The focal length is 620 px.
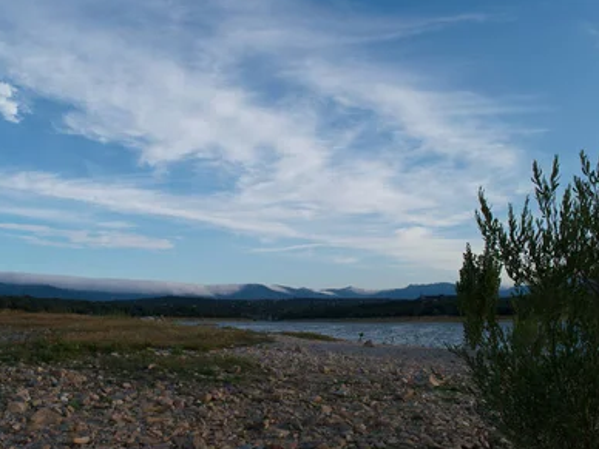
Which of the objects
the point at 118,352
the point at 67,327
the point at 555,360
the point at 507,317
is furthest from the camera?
the point at 67,327

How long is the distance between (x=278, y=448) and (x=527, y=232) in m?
4.51

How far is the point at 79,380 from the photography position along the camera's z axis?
1298 cm

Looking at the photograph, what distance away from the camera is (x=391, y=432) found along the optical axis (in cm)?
1029

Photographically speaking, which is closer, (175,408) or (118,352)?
(175,408)

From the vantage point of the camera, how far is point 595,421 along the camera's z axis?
20.7 feet

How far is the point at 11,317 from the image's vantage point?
45.5 metres

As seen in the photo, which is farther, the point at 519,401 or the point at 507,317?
the point at 507,317

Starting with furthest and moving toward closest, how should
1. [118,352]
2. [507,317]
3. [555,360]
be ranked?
[118,352] → [507,317] → [555,360]

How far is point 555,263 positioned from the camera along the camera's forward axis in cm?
655

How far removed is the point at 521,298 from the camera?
22.0 ft

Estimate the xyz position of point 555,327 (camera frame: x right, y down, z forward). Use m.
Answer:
(2.53, 1.02, 6.39)

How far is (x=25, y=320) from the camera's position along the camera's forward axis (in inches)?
1610

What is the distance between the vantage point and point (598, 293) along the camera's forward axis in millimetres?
6415

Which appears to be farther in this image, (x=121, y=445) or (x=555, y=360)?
(x=121, y=445)

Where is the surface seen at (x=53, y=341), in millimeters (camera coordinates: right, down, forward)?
(-7349, 3493, 18382)

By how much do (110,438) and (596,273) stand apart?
682 cm

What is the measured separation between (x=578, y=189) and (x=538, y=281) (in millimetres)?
1040

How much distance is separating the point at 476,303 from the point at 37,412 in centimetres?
694

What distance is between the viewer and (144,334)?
82.7 feet

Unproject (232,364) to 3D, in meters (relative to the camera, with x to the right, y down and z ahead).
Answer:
(-1.76, 3.64, 16.32)

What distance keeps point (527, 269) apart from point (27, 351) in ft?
45.9

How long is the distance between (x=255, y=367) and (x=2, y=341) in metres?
9.51
